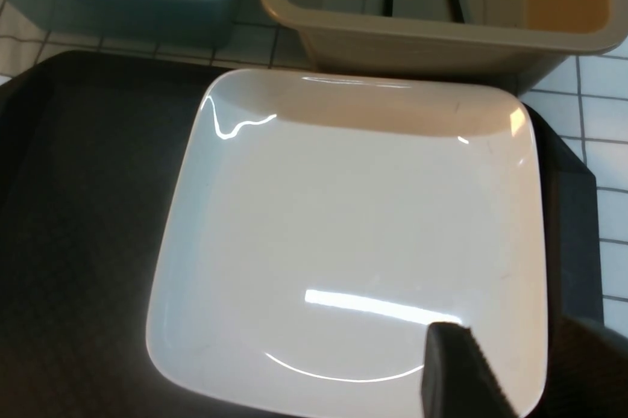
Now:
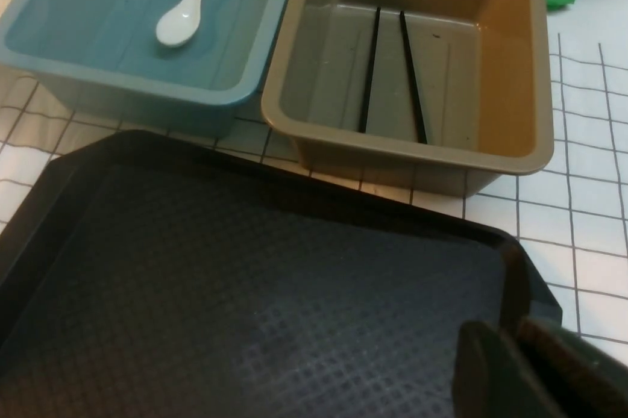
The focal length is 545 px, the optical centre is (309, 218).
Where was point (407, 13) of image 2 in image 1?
out of view
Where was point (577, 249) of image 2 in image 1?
out of view
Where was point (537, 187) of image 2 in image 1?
[604, 78]
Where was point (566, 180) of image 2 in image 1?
out of view
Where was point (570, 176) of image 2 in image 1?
out of view
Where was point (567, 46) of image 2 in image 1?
out of view
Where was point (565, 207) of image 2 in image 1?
out of view
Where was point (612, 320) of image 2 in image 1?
out of view
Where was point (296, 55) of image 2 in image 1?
out of view
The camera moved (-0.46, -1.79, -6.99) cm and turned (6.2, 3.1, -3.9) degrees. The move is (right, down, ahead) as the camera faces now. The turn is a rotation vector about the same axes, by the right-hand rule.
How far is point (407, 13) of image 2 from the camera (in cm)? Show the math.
Same point in image 1: out of view, so can't triangulate
Depth ≈ 62.7 cm
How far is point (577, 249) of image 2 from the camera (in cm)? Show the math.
Same point in image 1: out of view, so can't triangulate
Depth ≈ 48.1 cm
